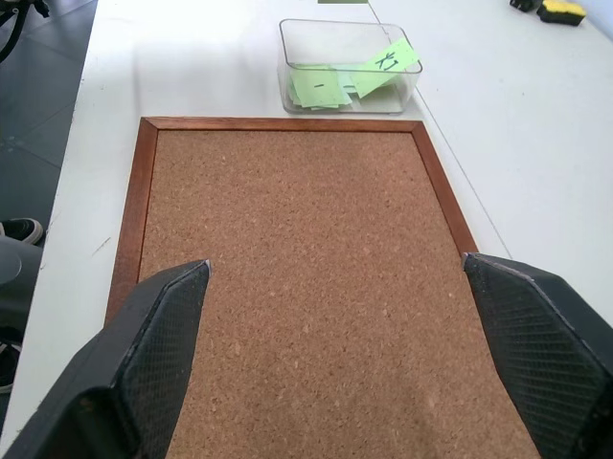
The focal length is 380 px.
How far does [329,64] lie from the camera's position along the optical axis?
0.427 metres

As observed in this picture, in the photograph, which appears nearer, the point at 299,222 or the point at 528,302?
the point at 528,302

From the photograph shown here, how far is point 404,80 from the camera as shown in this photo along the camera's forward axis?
0.373 metres

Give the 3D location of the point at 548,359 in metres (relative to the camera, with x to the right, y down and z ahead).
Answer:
(0.045, 0.024, 0.069)

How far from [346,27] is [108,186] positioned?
29.1 centimetres

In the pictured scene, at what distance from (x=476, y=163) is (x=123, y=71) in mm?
386

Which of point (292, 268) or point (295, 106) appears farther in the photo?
point (295, 106)

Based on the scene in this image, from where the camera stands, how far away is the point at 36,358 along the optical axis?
23.4 cm

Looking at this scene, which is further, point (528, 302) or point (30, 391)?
point (30, 391)

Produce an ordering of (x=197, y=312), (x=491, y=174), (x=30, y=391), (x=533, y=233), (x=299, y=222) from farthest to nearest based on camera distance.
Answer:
(x=491, y=174) → (x=533, y=233) → (x=299, y=222) → (x=30, y=391) → (x=197, y=312)

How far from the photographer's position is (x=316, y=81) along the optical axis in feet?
1.242

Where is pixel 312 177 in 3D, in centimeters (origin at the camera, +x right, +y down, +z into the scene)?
(1.0, -4.9, 34.6)

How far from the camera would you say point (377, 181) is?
1.163 ft

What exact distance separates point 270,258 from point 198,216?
6.9 cm

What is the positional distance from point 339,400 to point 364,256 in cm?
11.3

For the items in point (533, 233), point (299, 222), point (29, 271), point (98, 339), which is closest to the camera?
point (98, 339)

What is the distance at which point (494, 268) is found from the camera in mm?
88

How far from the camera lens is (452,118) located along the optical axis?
42.4 centimetres

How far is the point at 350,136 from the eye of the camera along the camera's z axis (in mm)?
383

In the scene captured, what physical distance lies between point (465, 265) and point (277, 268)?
0.198 metres

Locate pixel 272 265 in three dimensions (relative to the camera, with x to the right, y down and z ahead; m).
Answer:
(-0.022, 0.027, 0.293)

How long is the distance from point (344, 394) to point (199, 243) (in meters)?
0.152

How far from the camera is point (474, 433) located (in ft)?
0.797
